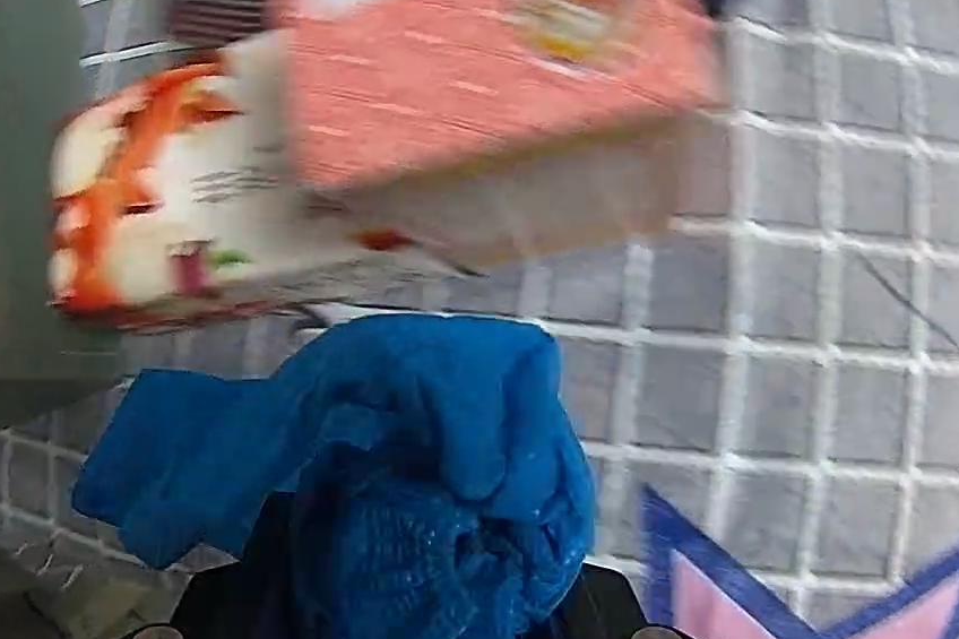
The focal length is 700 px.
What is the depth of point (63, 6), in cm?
32.7
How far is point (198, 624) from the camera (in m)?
0.08
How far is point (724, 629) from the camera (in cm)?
21.8
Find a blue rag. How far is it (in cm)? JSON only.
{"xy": [420, 445], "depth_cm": 8.7}
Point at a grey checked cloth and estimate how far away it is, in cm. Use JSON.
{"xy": [910, 321], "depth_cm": 21.0}
